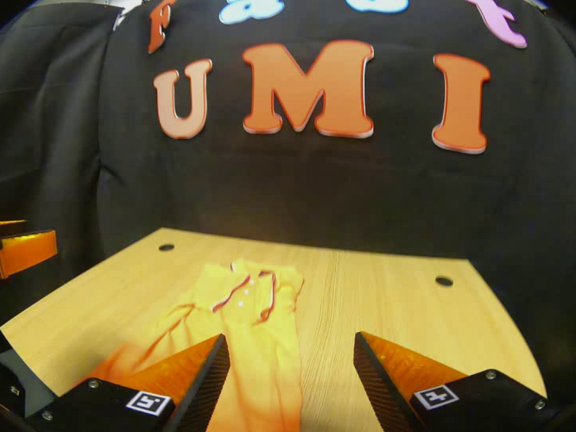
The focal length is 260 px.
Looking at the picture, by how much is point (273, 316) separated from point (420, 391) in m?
0.377

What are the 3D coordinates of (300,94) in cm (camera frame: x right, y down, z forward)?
(3.4, -35.6, 59.1)

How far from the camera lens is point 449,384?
6.2 centimetres

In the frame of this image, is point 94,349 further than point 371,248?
No

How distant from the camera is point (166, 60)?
0.644 metres

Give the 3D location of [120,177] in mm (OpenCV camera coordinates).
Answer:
(-677, -187, 862)

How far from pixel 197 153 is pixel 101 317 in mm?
604

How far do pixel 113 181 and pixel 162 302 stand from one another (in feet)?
2.366

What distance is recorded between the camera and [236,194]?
77.8cm

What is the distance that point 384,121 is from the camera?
56.4 cm

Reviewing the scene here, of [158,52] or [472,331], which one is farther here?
[158,52]

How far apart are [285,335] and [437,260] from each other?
54.1 cm

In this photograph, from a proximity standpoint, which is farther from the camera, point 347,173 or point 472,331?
point 347,173

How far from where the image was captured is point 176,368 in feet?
0.307

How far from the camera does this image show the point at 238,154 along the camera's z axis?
721mm

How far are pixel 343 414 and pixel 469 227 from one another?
640 millimetres

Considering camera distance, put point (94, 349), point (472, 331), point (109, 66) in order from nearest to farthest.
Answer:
point (94, 349), point (472, 331), point (109, 66)

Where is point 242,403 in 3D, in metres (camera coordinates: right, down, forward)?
(-0.055, 0.261, 0.231)

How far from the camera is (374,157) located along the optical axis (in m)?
0.611

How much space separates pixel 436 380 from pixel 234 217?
0.782 metres

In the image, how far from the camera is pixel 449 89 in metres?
0.469

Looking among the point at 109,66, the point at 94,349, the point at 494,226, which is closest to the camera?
the point at 94,349

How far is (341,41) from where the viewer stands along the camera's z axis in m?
0.498
